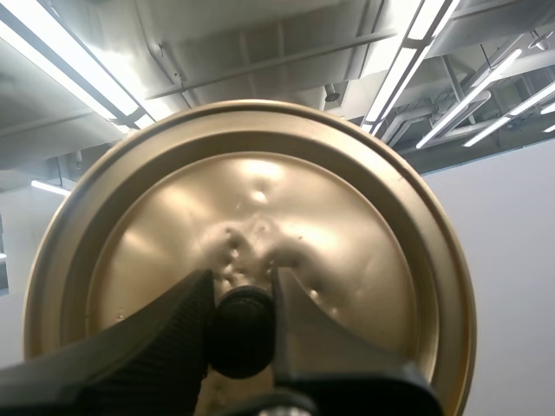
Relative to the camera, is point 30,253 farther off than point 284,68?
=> Yes
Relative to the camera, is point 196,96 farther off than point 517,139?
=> No
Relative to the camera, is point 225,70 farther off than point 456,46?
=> No
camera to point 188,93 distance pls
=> 233 centimeters
